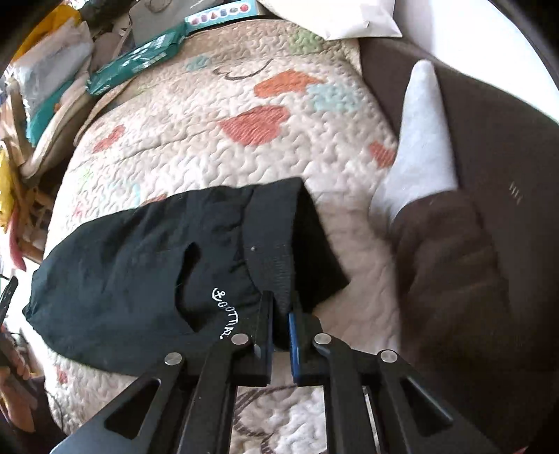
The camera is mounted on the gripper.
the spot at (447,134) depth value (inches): 5.7
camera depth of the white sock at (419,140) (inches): 6.5
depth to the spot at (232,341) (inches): 2.8
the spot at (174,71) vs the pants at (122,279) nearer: pants at (122,279)
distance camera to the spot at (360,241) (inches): 7.7
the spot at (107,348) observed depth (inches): 6.3
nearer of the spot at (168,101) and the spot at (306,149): spot at (306,149)
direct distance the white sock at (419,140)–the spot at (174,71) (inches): 21.0
